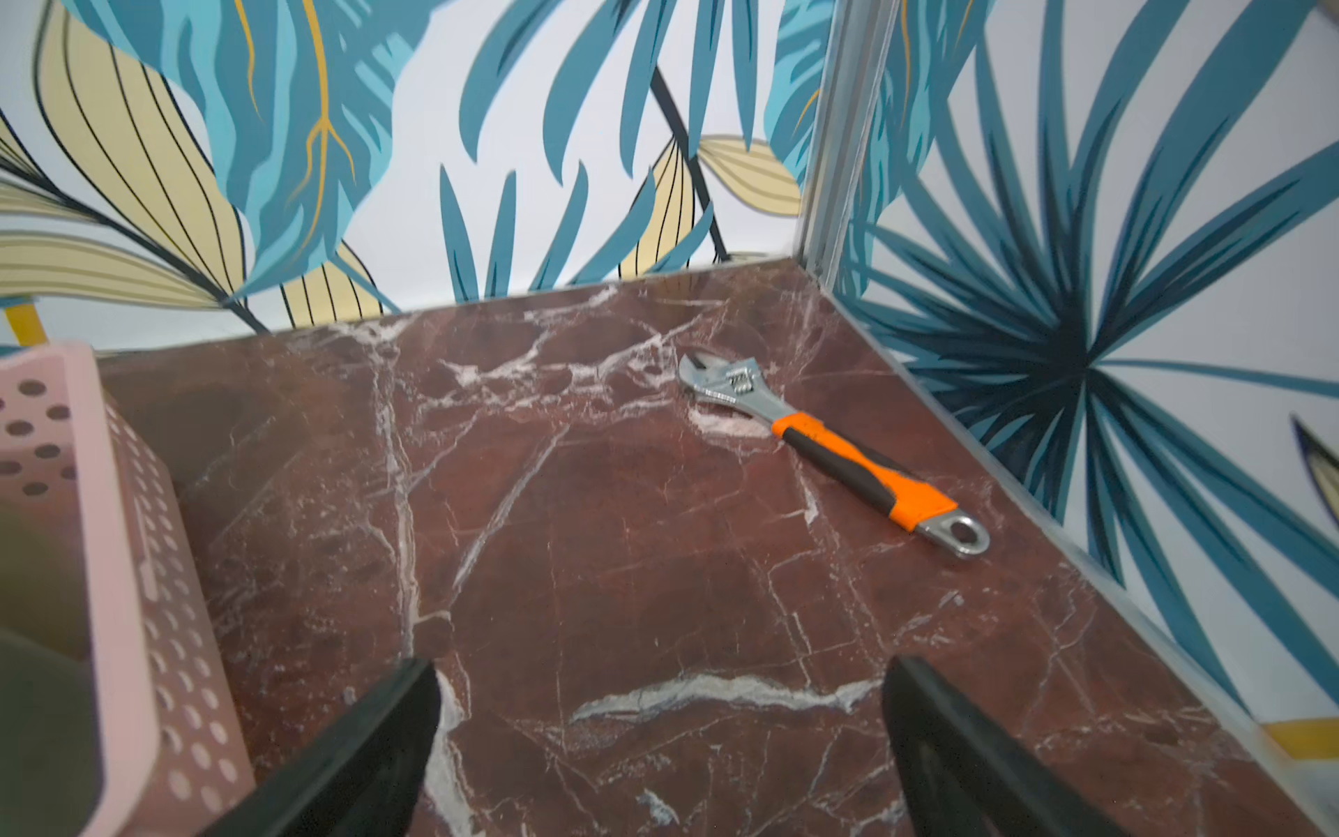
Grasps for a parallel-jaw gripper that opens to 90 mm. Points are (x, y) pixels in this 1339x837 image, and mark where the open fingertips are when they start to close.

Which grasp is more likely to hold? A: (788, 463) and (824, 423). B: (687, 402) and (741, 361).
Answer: A

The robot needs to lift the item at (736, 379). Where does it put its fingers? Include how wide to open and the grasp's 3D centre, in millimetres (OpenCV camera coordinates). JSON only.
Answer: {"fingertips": [[778, 469], [834, 417]], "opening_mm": 60, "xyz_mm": [93, 17, 292]}

